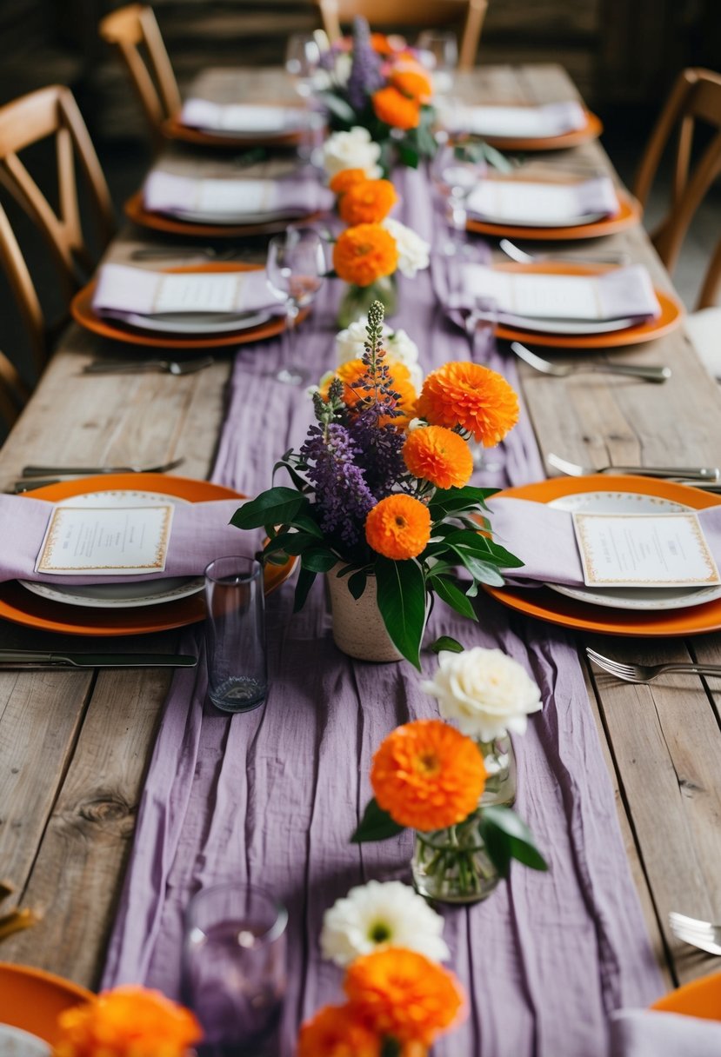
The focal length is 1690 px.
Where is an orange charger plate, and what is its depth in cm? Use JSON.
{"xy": [176, 339], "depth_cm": 221.0}
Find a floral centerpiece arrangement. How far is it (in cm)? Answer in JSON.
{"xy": [390, 492], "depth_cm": 160.2}
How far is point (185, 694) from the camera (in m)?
1.62
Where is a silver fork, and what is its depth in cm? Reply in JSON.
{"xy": [641, 470], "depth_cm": 191.4}
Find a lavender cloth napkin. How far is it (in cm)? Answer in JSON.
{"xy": [234, 196], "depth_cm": 263.7}
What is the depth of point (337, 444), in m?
1.55
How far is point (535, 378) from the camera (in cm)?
214.6
